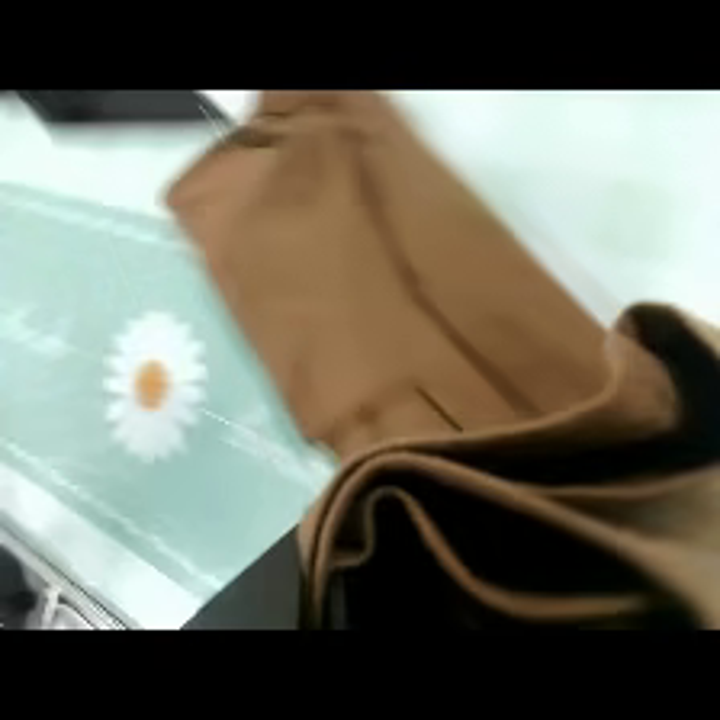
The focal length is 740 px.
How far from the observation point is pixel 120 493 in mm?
624

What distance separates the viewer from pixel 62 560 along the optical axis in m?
0.664

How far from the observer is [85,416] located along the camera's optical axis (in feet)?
2.160

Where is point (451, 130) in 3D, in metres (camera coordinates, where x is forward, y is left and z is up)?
(0.461, -0.087, 0.169)

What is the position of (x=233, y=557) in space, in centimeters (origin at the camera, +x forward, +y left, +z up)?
(54.3, 5.9, -11.6)

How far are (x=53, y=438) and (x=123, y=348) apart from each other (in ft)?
0.404

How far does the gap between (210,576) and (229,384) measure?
146mm

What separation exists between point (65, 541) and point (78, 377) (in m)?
0.148

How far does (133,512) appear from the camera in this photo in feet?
2.009

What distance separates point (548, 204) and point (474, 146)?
6.4 cm

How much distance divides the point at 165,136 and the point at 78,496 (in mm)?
322

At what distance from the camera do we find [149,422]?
0.609m

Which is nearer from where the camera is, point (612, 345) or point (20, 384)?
point (612, 345)

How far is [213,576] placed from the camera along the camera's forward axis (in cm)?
55.3

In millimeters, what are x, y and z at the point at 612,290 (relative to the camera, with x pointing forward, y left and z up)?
(395, -160, 58)

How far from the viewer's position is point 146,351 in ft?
2.028

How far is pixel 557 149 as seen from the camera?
418mm

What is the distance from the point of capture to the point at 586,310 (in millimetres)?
400

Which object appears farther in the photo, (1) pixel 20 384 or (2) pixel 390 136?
(1) pixel 20 384

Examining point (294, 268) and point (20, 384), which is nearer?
point (294, 268)

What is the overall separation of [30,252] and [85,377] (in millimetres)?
162
